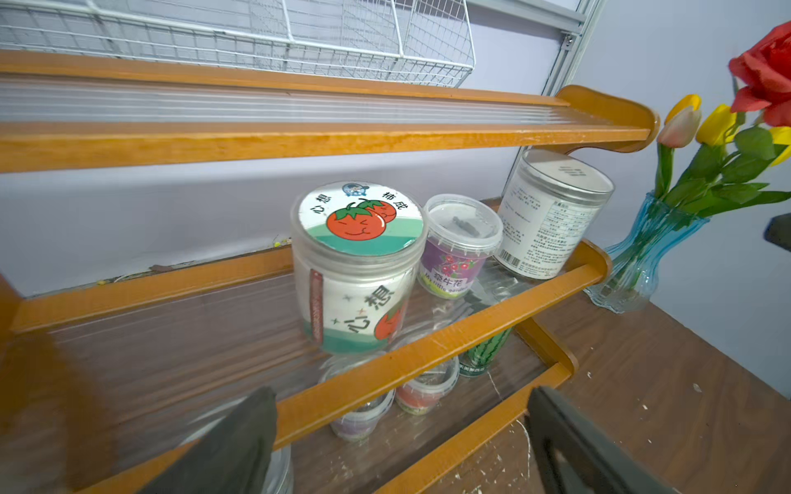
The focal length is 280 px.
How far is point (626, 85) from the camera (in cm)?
56.2
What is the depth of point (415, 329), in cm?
21.7
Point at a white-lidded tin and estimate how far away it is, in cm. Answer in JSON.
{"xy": [558, 191], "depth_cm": 23.7}
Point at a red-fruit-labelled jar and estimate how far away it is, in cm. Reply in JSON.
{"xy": [465, 227], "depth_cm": 22.5}
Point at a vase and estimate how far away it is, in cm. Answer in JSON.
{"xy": [663, 225], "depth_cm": 41.8}
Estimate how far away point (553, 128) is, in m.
0.192
